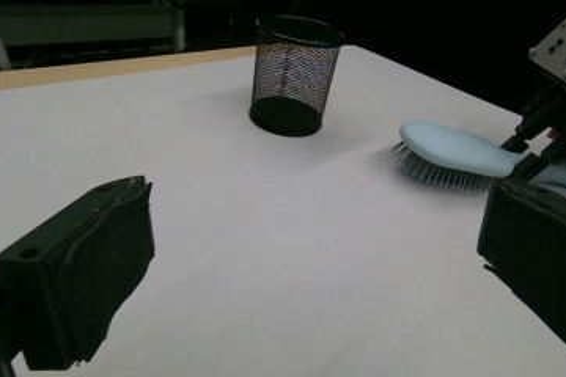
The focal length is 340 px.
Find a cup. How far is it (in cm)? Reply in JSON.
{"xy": [299, 43], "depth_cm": 29.7}
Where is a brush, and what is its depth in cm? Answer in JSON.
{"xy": [450, 159], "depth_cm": 30.5}
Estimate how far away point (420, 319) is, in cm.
21.5
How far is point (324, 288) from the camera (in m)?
0.22
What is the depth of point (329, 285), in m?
0.22
